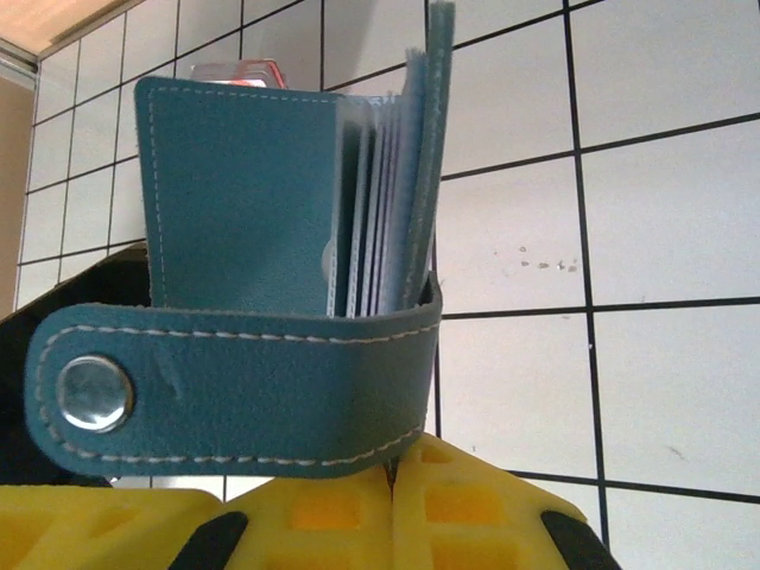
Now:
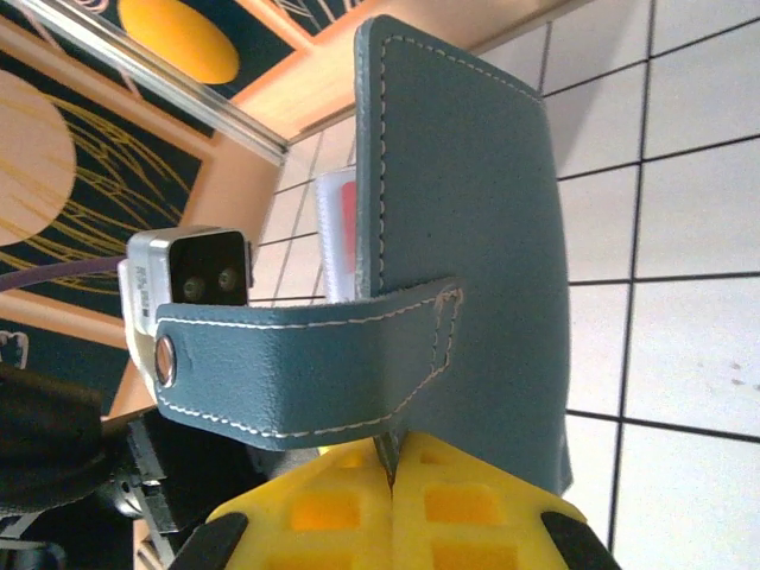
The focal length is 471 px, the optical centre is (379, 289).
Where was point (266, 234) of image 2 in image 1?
[33, 178]
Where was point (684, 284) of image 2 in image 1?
[476, 177]
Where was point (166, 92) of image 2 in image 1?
out of view
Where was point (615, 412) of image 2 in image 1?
hidden
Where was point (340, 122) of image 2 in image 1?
[101, 27]
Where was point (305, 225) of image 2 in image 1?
[80, 161]
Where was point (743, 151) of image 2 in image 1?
[514, 40]
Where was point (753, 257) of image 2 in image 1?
[529, 144]
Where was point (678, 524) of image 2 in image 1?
[490, 400]
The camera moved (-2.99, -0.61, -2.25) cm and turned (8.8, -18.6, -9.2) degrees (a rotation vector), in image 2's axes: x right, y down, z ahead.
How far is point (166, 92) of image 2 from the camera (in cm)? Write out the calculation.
Same point in image 1: out of view, so can't triangulate
Estimated depth ~ 78.4 cm
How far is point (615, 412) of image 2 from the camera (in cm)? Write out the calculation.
Same point in image 1: hidden, so can't triangulate
Estimated depth ~ 31.8 cm
